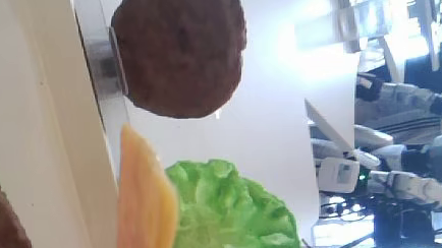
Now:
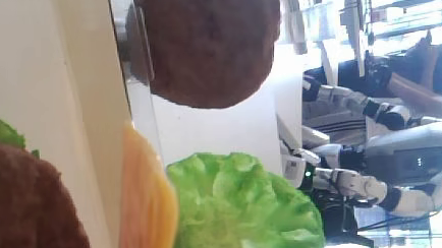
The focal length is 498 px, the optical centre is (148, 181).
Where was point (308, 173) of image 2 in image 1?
[362, 176]
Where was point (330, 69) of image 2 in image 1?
[394, 65]
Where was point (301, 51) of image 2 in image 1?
[354, 49]
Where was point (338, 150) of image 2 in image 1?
[401, 152]
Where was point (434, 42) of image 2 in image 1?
out of view
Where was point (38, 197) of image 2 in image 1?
out of view
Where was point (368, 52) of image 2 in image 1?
out of view
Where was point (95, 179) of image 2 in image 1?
[75, 187]
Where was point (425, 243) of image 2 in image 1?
out of view
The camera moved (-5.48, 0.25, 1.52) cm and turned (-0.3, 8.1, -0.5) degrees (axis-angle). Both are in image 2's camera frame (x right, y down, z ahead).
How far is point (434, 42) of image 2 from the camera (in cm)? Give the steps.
Same point in image 1: out of view, so can't triangulate
Depth ≈ 227.0 cm
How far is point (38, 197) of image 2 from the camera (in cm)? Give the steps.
Same point in image 1: out of view, so can't triangulate
Depth ≈ 15.6 cm
